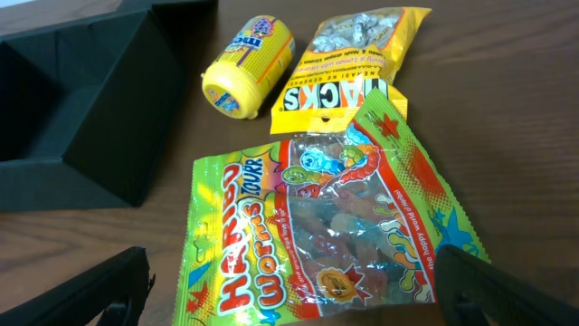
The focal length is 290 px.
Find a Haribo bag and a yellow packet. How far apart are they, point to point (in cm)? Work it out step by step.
Haribo bag: pixel (327, 213), depth ≈ 18.9 cm
Yellow packet: pixel (350, 62), depth ≈ 23.3 cm
Gap across the image ≈ 11.4 cm
Depth gap = 23.3 − 18.9 = 4.4 cm
Straight-line distance = √(gap across the image² + depth gap²) = √(11.4² + 4.4²) = 12.2 cm
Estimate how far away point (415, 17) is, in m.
0.260
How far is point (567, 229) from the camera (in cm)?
17.2
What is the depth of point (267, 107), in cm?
28.6
